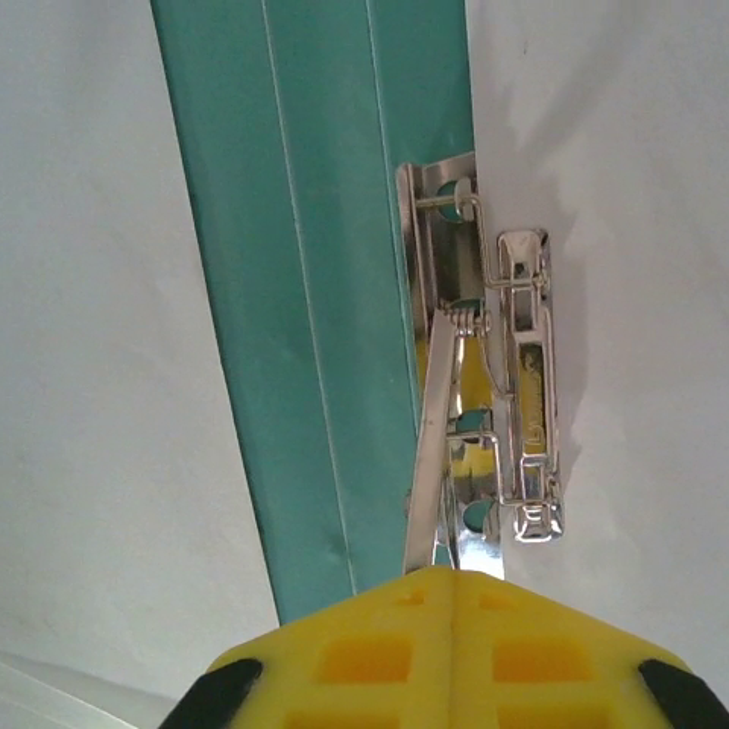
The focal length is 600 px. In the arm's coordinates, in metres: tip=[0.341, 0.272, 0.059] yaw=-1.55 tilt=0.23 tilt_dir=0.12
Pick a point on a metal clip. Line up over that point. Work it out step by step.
Metal clip: pixel (485, 474)
Going straight down, the gripper lands at: (458, 497)
Error right in the picture ≈ 0.006 m
Error up in the picture ≈ 0.006 m
Picture right, in the arm's axes = (cos(yaw), sin(yaw)) = (cos(-1.55), sin(-1.55)) = (0.021, -1.000)
Picture up, in the arm's axes = (-sin(yaw), cos(yaw)) = (1.000, 0.021)
Move = error right × picture right + error up × picture up = 0.006 × (0.021, -1.000) + 0.006 × (1.000, 0.021) = (0.006, -0.006) m
Target = tip + move = (0.341, 0.272) + (0.006, -0.006) = (0.347, 0.266) m
Distance to move = √(0.006² + (-0.006)²) = 0.008 m
Lined up before moving (within 0.02 m)? 0.008 < 0.02, so yes
